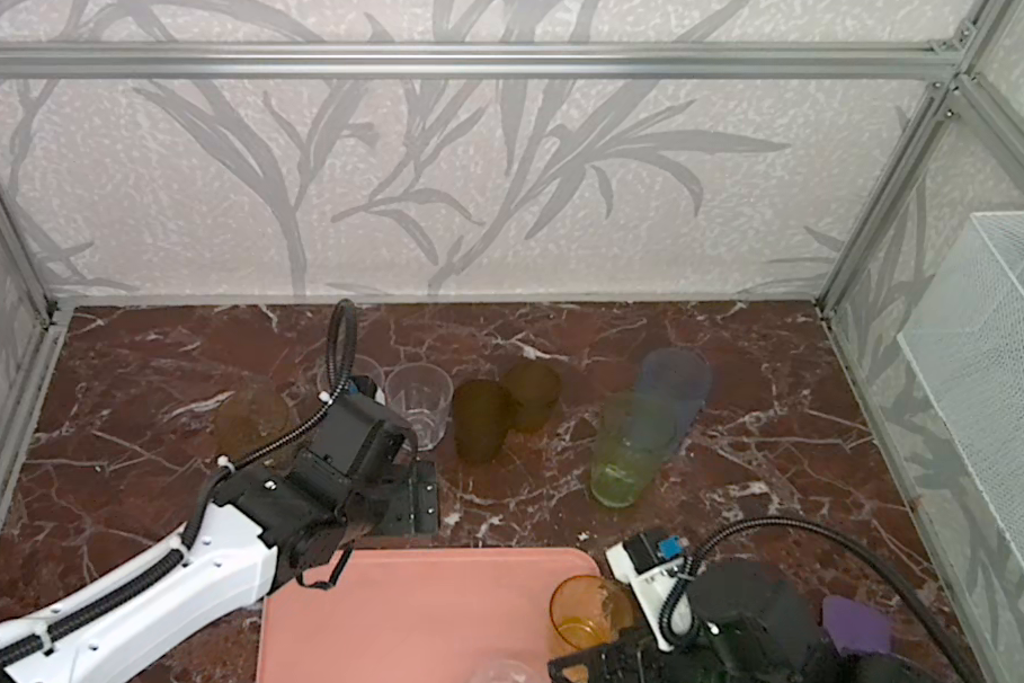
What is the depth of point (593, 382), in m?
1.15
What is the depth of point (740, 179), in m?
1.14
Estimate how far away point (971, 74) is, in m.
0.97
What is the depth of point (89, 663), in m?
0.46
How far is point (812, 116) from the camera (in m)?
1.06
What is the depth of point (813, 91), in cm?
102.8
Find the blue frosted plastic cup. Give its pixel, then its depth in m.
(673, 387), 1.007 m
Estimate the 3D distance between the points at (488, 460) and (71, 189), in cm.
66.9
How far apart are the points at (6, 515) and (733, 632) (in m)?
0.84
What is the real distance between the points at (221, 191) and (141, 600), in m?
0.75
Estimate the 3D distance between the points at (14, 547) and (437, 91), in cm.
75.3
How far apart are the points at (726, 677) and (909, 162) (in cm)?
78.9
